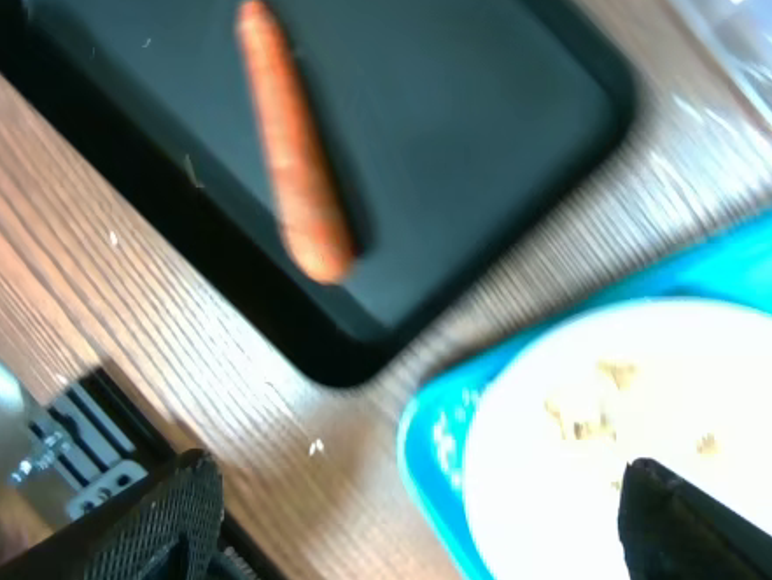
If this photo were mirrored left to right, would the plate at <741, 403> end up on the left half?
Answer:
yes
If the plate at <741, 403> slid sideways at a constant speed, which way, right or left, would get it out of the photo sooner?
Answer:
right
